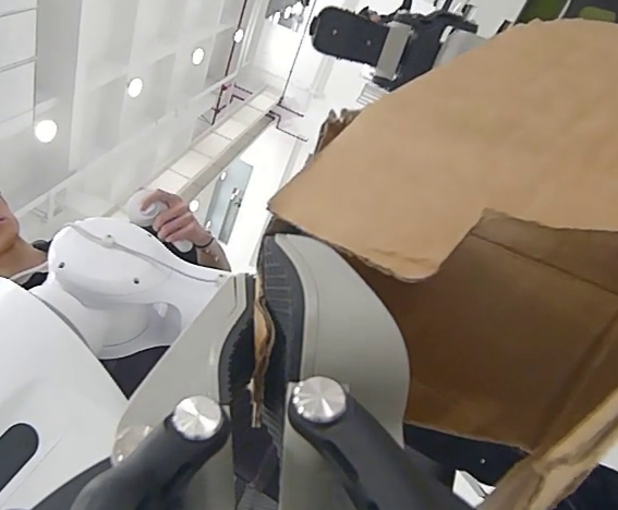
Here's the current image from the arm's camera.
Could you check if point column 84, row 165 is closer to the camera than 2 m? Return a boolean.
false

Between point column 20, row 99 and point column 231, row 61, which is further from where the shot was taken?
point column 231, row 61

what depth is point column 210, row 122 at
6.43 m

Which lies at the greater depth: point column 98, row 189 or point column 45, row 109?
point column 98, row 189

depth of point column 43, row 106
4.59 m

